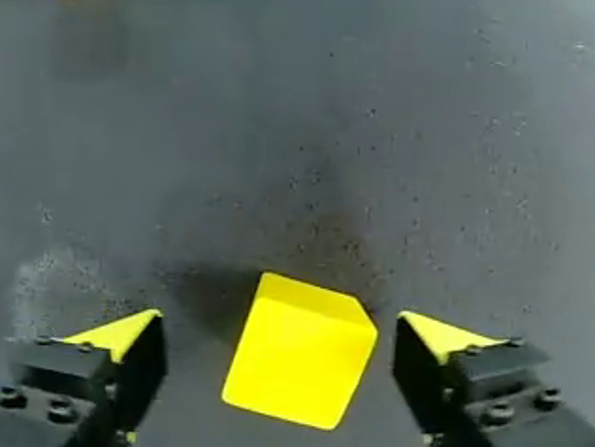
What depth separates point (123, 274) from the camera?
11.6 cm

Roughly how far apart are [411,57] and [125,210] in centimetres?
10.2

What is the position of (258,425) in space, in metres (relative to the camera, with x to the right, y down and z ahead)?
(-0.012, 0.069, 0.122)

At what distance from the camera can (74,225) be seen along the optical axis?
115 millimetres

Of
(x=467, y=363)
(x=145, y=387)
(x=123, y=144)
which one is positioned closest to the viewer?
(x=467, y=363)

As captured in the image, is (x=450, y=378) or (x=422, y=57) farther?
(x=422, y=57)

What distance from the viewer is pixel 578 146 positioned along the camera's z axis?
0.388 ft

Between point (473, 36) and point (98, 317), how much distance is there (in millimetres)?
157

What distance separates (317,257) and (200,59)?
0.230 ft

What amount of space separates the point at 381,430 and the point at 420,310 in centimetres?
4.6

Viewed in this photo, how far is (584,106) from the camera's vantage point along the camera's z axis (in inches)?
4.62

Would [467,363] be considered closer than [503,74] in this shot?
Yes

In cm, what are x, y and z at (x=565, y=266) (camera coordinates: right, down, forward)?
(9.8, 1.9, 12.2)

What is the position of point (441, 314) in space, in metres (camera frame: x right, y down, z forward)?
(0.046, 0.030, 0.121)

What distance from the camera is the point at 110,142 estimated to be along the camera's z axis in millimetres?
113

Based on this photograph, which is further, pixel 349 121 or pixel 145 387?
pixel 349 121

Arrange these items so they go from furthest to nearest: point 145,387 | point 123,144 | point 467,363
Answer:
point 123,144 → point 145,387 → point 467,363

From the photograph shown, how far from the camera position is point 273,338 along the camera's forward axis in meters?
0.09

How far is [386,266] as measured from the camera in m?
0.12

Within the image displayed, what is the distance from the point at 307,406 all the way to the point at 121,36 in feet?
0.40

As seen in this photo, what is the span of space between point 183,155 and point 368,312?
74mm

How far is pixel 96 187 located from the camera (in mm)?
114

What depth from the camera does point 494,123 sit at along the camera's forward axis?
0.12 meters
